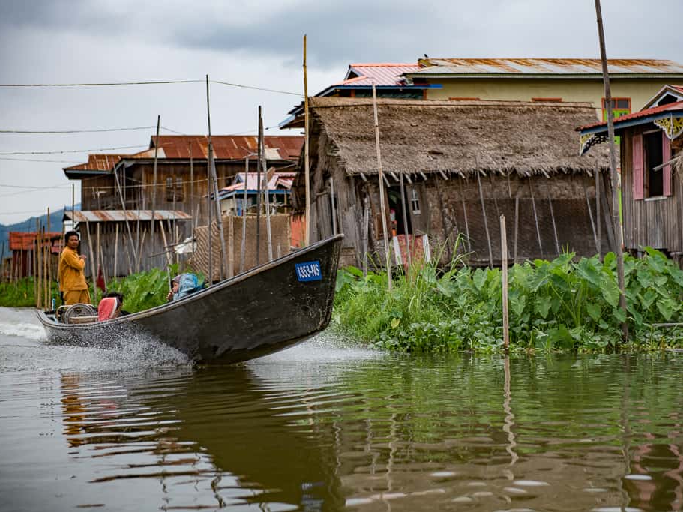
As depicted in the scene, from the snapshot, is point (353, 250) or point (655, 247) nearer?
point (655, 247)

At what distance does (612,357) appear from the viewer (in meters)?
10.2

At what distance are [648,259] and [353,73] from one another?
60.8 feet

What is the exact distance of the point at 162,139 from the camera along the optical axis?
39.6m

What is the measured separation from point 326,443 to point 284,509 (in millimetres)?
1384

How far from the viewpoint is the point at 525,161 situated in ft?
64.0

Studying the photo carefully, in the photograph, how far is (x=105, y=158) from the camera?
137ft

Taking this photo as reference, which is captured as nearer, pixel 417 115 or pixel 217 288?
pixel 217 288

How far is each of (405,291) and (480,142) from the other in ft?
28.7

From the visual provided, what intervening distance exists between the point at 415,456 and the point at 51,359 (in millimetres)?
7898

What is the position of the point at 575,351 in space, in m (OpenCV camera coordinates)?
(2.96, 1.20, 11.09)

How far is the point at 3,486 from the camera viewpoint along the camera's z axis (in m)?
4.31

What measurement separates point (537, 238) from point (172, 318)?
38.4 ft

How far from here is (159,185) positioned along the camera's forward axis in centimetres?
3777

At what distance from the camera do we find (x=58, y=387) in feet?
28.0

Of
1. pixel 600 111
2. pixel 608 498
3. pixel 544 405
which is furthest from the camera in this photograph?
pixel 600 111

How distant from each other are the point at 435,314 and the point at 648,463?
24.5ft

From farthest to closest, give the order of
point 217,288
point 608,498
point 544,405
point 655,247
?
point 655,247 > point 217,288 > point 544,405 > point 608,498

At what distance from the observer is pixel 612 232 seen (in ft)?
62.4

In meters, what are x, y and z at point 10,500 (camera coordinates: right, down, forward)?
(-1.54, 1.13, 4.06)

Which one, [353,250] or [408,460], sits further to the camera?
[353,250]

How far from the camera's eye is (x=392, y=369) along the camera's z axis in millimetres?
9344

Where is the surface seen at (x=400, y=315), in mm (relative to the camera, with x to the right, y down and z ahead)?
(814, 825, 12064)
